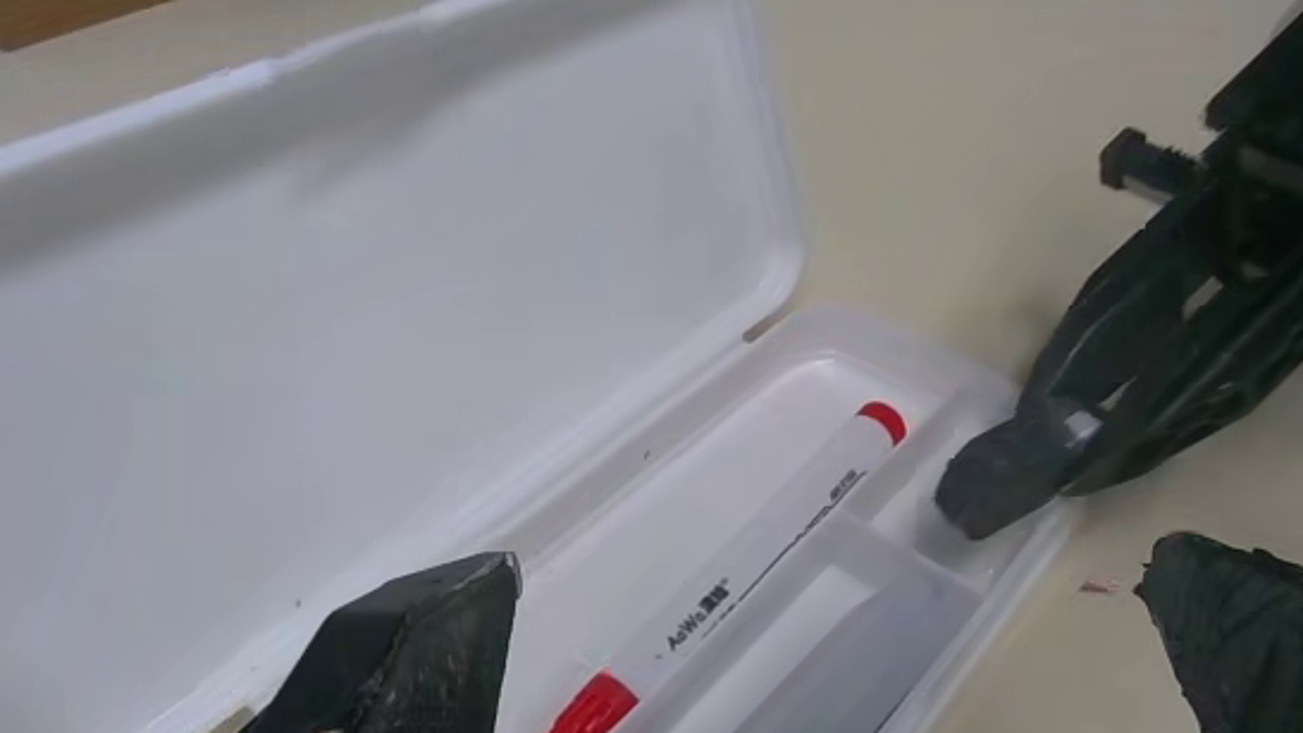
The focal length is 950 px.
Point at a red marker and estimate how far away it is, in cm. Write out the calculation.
Pixel: (676, 633)
Opposite edges: (670, 599), (711, 639)
Size in pixels = sqrt((711 - 670)^2 + (639 - 599)^2) = 57 px
True size: about 1.3 cm
Distance = focal length * true size / size in pixels = 950 * 1.3 / 57 = 21.7 cm
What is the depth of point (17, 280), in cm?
13.6
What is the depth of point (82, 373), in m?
0.14
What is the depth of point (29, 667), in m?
0.15
